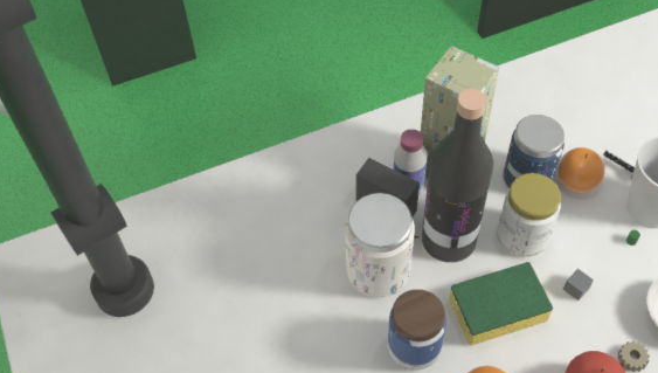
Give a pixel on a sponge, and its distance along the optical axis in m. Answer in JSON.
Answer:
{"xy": [499, 303], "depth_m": 1.070}

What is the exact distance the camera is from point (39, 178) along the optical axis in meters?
2.35

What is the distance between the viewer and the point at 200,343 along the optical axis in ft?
3.59

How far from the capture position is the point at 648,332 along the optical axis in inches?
42.57

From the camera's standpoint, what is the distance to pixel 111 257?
1.02 metres

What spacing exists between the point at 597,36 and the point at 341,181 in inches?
19.88

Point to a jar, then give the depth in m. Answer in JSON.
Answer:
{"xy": [528, 214], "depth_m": 1.061}

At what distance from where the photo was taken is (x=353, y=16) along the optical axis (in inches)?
104.98

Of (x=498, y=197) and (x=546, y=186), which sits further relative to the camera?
(x=498, y=197)

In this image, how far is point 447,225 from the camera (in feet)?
3.51

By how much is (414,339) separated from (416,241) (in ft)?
0.68

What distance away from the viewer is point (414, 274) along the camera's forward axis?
1139 millimetres

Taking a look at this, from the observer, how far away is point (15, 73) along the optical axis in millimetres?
737

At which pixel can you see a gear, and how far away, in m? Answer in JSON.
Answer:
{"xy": [637, 352], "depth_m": 1.056}

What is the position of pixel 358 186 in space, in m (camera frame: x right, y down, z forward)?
(0.040, 0.000, 1.163)

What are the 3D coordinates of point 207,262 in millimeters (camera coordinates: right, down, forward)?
(-166, 104, 1160)

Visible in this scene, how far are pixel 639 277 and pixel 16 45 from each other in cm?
83.0

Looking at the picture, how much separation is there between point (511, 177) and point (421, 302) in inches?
10.81
